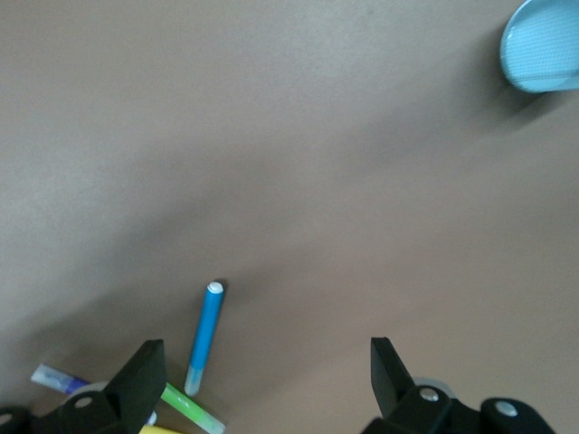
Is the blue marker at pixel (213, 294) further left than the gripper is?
Yes

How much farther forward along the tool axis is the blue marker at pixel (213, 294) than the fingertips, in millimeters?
Roughly 169 millimeters ahead of the tips.

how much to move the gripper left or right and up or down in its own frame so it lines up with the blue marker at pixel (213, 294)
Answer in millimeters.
Move the gripper 62 millimeters to the left and 33 millimeters down.

